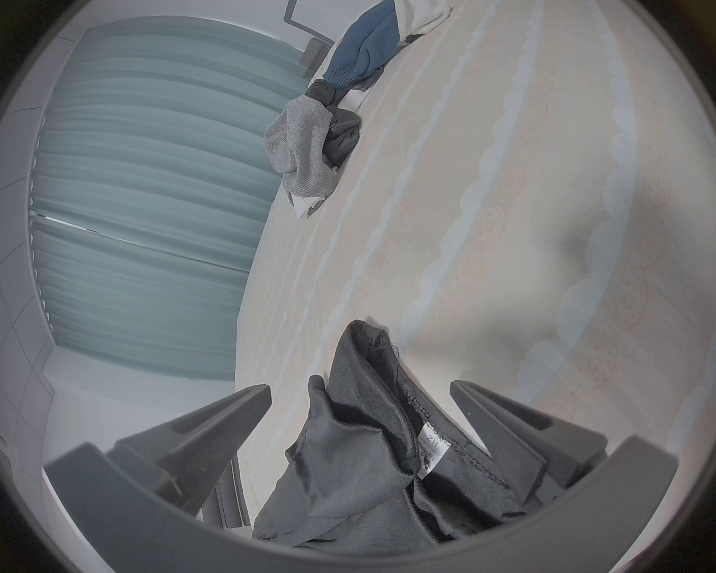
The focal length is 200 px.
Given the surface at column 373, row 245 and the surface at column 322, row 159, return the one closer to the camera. surface at column 373, row 245
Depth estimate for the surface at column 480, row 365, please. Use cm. 8.5
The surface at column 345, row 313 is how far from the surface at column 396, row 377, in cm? 8.4
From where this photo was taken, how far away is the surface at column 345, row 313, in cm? 18.8
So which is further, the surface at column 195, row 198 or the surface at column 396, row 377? surface at column 195, row 198
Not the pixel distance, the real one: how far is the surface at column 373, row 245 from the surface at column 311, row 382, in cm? 14.6
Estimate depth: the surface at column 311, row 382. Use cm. 18.2
